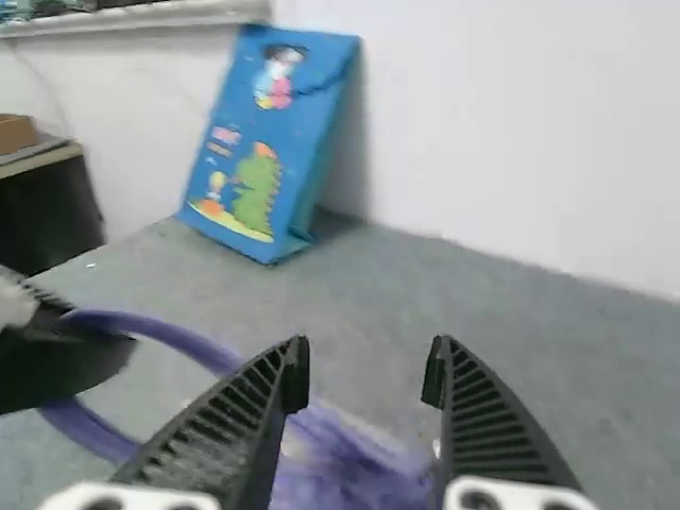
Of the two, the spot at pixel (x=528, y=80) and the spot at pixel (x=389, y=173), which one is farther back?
spot at pixel (x=389, y=173)
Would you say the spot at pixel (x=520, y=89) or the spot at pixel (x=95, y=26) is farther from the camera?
spot at pixel (x=95, y=26)
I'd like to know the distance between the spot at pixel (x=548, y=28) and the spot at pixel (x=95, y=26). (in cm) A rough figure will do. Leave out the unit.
79
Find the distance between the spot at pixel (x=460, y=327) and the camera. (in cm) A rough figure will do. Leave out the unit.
41
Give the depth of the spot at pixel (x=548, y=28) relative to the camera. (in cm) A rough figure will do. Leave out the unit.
40
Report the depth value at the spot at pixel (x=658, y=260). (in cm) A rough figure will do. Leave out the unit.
42
